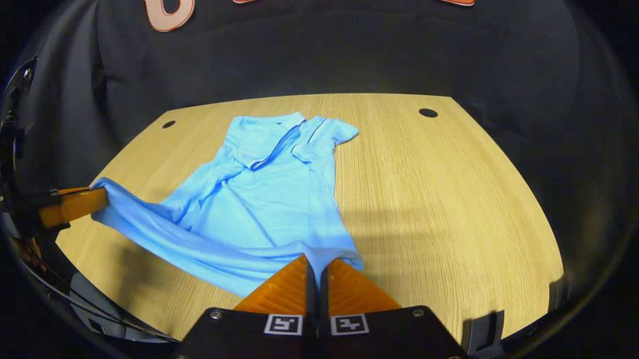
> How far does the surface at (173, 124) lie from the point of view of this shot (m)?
about 0.600 metres
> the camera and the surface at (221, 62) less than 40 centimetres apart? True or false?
false
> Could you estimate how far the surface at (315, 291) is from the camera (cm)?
about 10.5 centimetres
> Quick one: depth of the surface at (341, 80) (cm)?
about 58.1 centimetres
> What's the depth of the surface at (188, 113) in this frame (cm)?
about 65.0 centimetres
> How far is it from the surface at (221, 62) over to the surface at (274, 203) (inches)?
about 21.7 inches
